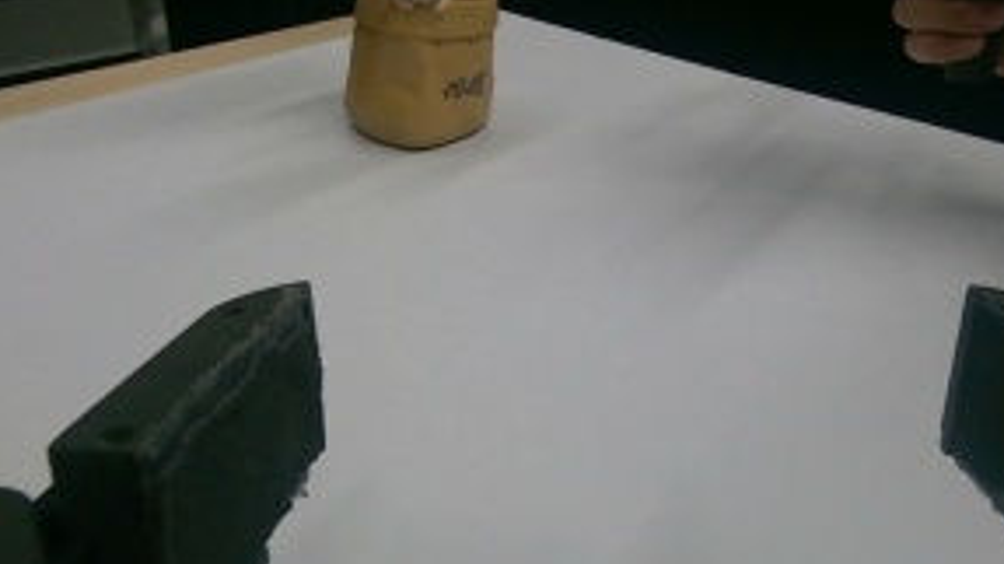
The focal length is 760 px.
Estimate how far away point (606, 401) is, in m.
0.262
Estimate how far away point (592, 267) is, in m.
0.334
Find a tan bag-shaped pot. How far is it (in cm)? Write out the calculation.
Location: (421, 82)
Edge pixels: (352, 59), (492, 65)
Size in the image = √((492 - 352)² + (65 - 59)²) = 140 px
Real size ≈ 7.4 cm
Distance = focal length · real size / size in the image = 760 · 7.4 / 140 = 40.2 cm
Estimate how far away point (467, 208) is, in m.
0.365
